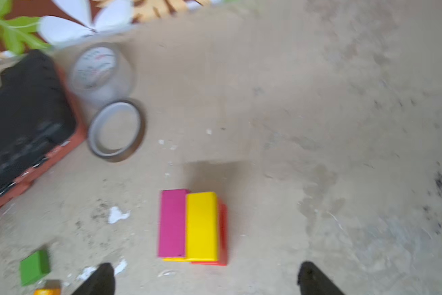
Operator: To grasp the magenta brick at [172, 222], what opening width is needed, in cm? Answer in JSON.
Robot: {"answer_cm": 2.7}
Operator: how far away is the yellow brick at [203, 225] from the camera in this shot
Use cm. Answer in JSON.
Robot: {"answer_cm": 21.7}
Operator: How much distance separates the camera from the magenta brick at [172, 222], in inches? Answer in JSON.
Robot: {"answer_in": 8.9}
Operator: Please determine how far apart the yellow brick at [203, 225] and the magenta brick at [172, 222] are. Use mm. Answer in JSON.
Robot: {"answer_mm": 31}
